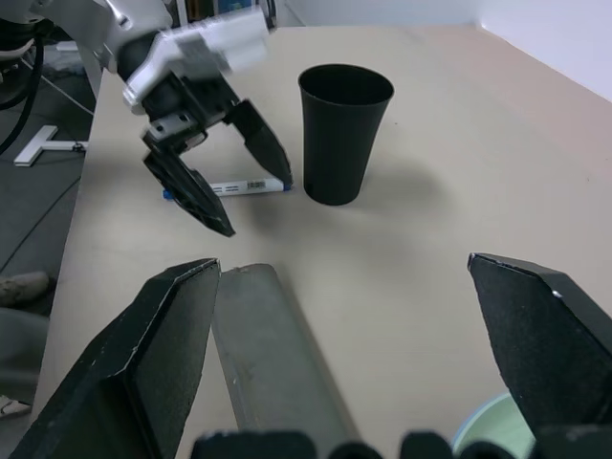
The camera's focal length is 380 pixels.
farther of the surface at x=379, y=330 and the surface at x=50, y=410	The surface at x=379, y=330.
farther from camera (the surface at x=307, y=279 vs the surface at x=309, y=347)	The surface at x=307, y=279.
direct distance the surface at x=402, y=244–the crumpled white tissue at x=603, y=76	Not found.
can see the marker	True.
